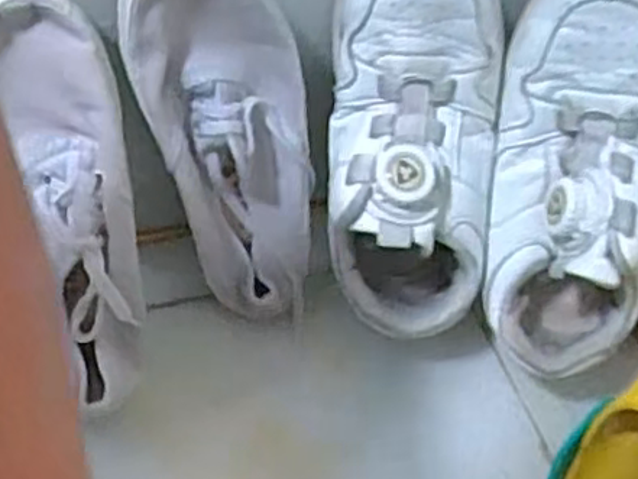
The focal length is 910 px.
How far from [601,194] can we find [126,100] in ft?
0.72

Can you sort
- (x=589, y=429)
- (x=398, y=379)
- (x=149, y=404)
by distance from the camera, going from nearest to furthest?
(x=589, y=429), (x=149, y=404), (x=398, y=379)

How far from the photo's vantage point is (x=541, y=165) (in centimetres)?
44.0

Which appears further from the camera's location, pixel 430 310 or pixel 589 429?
pixel 430 310

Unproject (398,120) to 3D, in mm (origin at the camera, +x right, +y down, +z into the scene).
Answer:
(38, -56, 429)

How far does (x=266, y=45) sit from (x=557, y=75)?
139 millimetres

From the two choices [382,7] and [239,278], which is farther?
[239,278]

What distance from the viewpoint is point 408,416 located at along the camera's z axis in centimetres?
46.7

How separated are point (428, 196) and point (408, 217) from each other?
1.4 centimetres

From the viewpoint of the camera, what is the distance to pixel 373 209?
420mm

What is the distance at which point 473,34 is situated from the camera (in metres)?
0.42

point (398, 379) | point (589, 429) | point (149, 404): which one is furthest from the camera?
point (398, 379)

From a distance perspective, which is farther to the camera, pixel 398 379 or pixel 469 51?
pixel 398 379

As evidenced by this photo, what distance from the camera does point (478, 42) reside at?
1.397ft

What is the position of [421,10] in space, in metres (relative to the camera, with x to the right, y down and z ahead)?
(0.047, -0.105, 0.416)

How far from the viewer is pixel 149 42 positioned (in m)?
0.41

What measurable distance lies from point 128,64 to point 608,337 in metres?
0.26

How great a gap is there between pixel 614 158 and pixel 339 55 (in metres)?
0.14

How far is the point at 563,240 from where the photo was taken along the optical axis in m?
0.43

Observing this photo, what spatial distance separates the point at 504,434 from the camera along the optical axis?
465 millimetres

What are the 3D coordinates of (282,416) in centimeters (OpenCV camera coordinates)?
(-1.8, 8.9, 45.8)

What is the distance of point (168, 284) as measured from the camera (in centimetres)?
51.1

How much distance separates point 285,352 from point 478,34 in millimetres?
193
